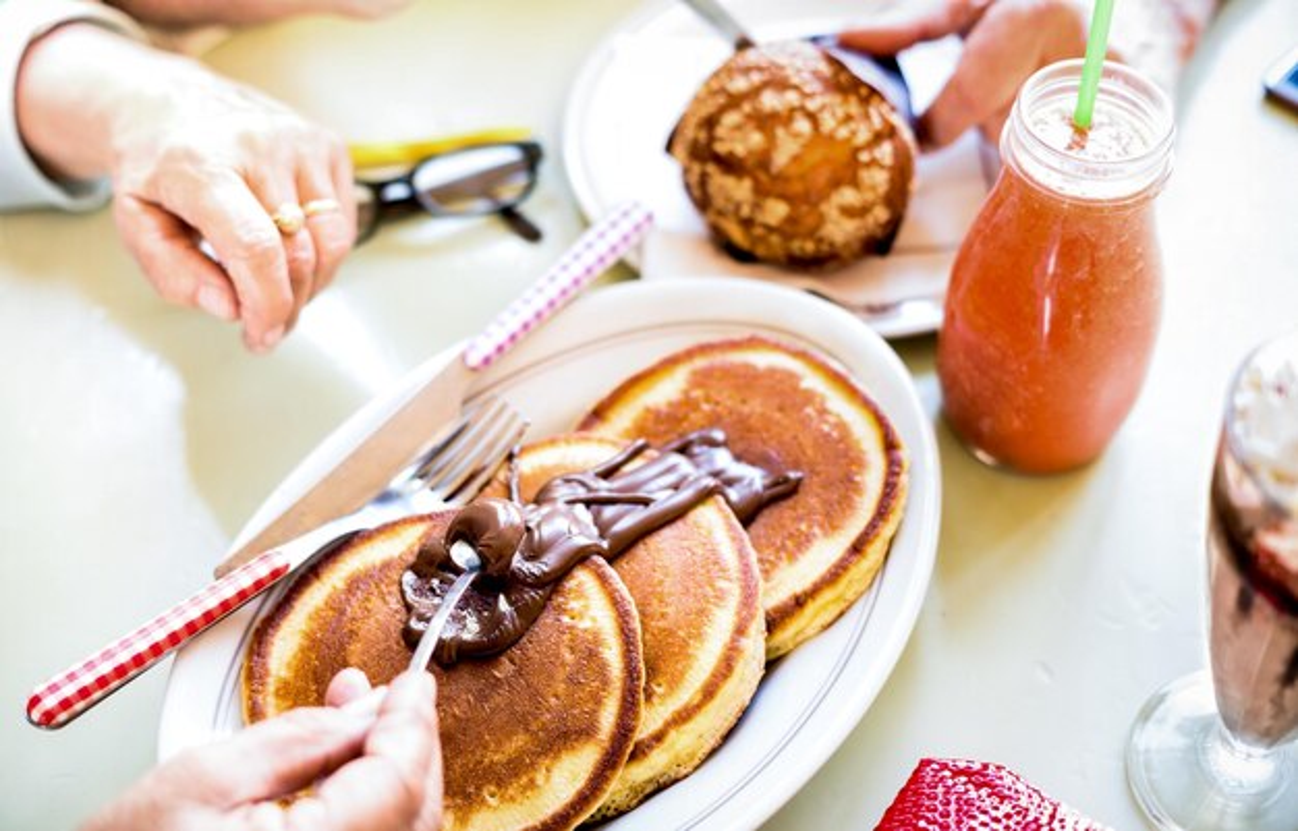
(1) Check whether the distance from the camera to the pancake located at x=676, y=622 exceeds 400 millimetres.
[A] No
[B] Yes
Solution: B
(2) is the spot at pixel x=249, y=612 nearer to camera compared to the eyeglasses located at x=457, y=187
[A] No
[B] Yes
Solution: B
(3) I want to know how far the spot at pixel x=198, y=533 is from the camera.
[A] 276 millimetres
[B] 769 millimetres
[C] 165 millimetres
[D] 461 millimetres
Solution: B
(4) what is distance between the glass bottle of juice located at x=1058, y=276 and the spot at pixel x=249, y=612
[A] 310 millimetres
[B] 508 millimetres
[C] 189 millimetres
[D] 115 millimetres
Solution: A
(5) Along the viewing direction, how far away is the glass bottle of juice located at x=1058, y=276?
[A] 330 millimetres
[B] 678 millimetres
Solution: B
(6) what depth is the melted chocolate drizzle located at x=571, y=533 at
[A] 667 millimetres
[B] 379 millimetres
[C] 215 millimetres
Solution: A
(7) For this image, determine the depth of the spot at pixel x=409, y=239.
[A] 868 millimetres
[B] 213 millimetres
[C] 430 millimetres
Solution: A
